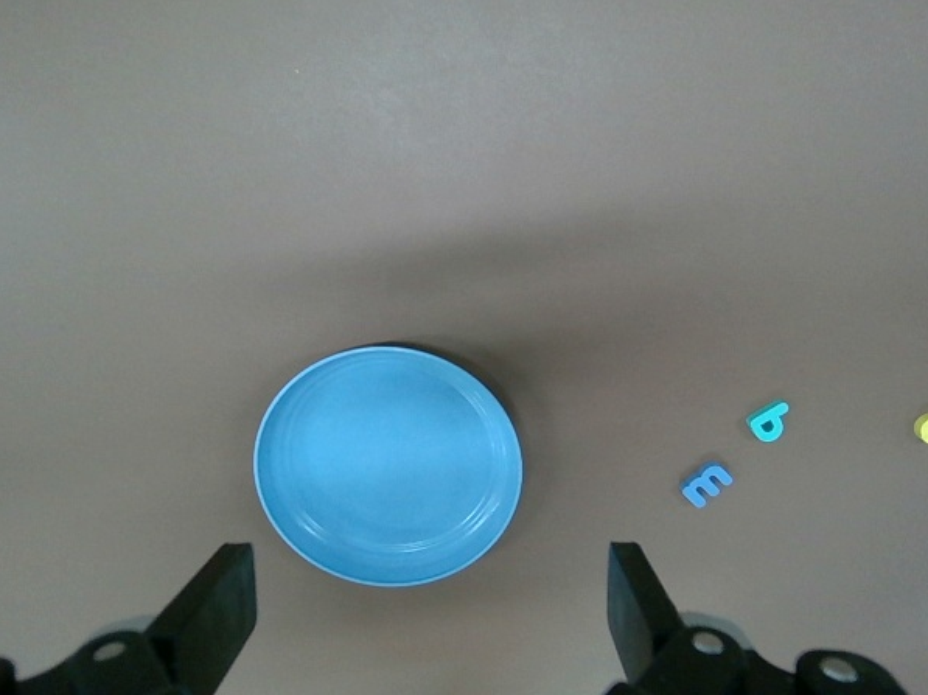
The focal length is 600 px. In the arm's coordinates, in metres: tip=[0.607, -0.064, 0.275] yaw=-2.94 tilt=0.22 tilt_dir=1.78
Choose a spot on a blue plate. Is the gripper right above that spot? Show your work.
Blue plate: pixel (389, 465)
Where the gripper would land: (455, 297)
Offset right in the picture ≈ -0.054 m
Offset up in the picture ≈ -0.130 m
Picture right, in the arm's axes = (cos(yaw), sin(yaw)) = (cos(-2.94), sin(-2.94)) = (-0.980, -0.200)
Picture up, in the arm's axes = (-sin(yaw), cos(yaw)) = (0.200, -0.980)
Move = offset right · picture right + offset up · picture up = -0.054 · (-0.980, -0.200) + (-0.130) · (0.200, -0.980) = (0.027, 0.138) m
Goal = tip + move = (0.607, -0.064) + (0.027, 0.138) = (0.634, 0.074) m
Distance to move = √(0.027² + 0.138²) = 0.141 m
Lined up (within 0.02 m)? 0.141 ≥ 0.02, so no
